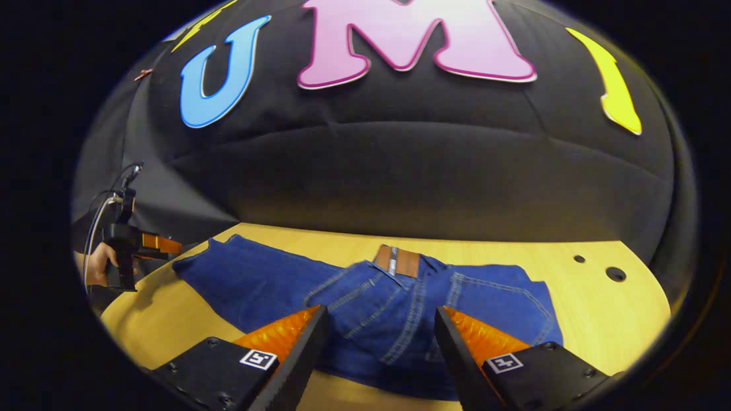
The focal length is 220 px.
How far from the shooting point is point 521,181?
0.282m

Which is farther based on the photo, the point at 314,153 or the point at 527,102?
the point at 314,153

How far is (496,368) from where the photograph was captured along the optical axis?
48 mm

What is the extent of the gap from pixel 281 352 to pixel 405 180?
0.329 m

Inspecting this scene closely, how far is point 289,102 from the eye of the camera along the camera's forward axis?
32.7 cm

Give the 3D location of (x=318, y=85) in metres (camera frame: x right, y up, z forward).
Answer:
(-0.081, 0.228, 0.294)

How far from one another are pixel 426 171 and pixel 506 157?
136mm

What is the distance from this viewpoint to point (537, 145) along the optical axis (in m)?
0.240

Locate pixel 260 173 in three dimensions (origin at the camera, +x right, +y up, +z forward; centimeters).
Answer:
(-24.3, 8.8, 44.5)

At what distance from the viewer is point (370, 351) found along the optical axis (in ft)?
0.511

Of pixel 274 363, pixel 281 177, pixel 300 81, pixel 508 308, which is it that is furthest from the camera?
pixel 281 177

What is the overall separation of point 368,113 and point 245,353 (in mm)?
350

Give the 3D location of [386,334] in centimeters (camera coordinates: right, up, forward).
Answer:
(1.8, -13.9, 16.7)

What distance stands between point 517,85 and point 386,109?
0.214m

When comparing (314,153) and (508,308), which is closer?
(508,308)

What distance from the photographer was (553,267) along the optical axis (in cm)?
24.6

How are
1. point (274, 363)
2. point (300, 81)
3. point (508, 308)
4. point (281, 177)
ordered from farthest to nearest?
point (281, 177), point (300, 81), point (508, 308), point (274, 363)

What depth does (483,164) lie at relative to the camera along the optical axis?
29.4 centimetres

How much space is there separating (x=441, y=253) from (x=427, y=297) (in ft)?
0.580

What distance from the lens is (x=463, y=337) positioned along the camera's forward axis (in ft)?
0.292

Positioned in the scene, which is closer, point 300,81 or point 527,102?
point 527,102

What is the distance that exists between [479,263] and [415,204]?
0.547ft

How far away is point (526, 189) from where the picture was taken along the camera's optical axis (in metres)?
0.285
